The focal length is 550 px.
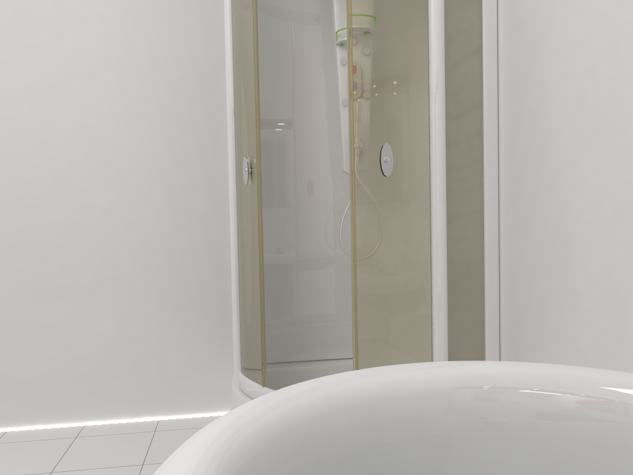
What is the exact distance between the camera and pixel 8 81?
2.43 metres

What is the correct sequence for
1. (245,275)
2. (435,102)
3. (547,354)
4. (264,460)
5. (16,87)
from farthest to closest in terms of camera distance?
(16,87), (245,275), (435,102), (547,354), (264,460)

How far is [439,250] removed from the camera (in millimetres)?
1793

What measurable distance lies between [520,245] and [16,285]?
2135 mm

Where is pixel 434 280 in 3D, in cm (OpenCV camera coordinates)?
(39, 14, 180)

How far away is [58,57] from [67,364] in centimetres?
139

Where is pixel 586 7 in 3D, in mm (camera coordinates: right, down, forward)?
(687, -583, 1392)

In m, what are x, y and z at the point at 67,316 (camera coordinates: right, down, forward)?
(-1.14, 0.36, 2.51)

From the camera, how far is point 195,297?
102 inches

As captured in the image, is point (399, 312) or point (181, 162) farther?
point (181, 162)

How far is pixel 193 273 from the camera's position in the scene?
2.59 metres

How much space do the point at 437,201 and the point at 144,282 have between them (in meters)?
1.46

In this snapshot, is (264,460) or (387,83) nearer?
(264,460)

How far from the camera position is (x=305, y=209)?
263cm

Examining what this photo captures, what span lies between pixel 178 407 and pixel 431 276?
1464 mm

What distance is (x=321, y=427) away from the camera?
894 millimetres

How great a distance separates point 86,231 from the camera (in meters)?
2.51

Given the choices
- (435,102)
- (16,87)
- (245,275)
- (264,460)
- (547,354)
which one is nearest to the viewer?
(264,460)

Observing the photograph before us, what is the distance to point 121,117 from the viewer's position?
251 centimetres

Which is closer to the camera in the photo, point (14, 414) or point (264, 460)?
point (264, 460)

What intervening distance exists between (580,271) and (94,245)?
2.02m

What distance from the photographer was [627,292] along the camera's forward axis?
1.28m

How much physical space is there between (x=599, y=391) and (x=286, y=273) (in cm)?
179
